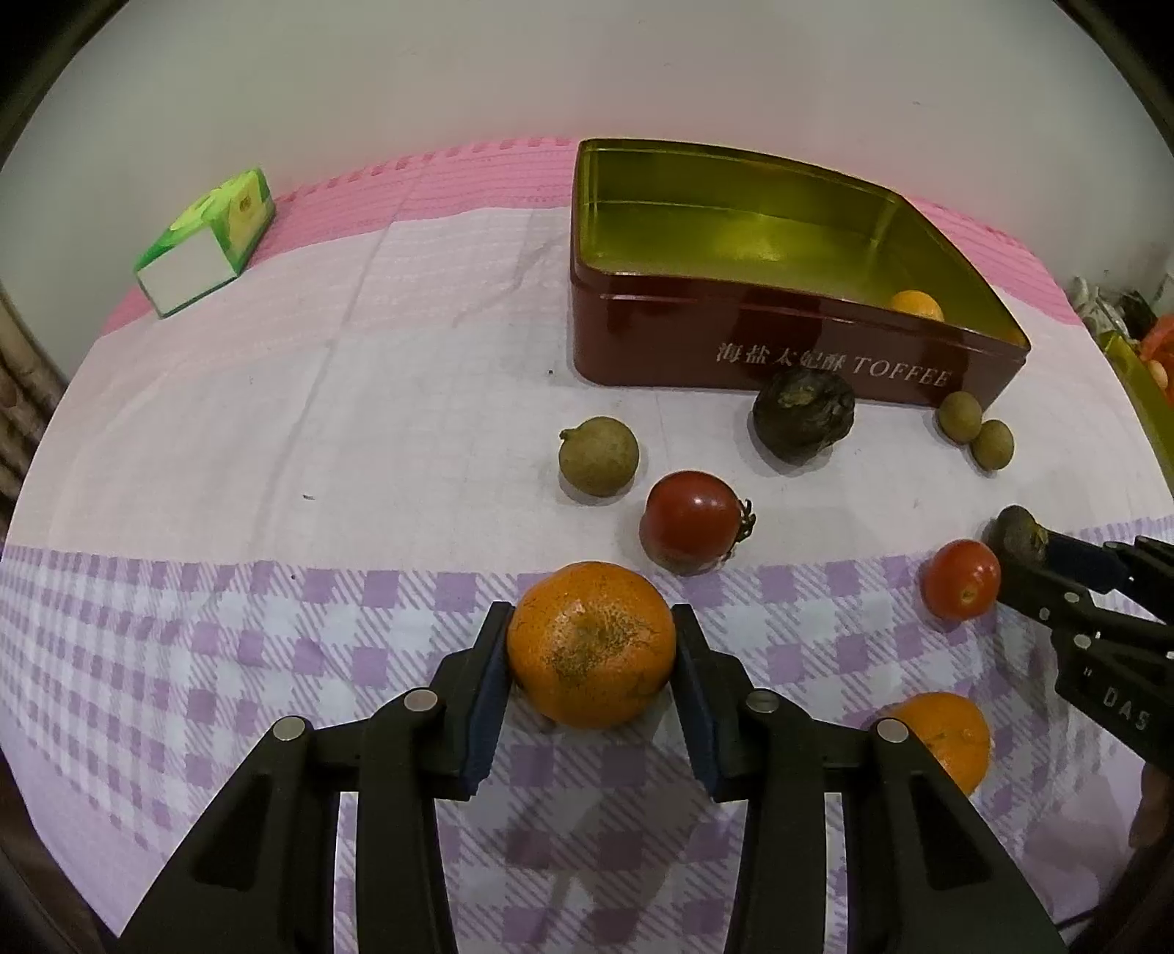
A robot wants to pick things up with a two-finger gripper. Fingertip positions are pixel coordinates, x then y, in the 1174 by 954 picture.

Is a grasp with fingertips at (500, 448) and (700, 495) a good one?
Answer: No

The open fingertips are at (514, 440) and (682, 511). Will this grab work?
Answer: No

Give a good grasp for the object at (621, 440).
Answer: [[586, 553], [603, 402]]

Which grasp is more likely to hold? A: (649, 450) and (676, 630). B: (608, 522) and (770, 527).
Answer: B

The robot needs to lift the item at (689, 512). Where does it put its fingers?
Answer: [[622, 507], [762, 556]]

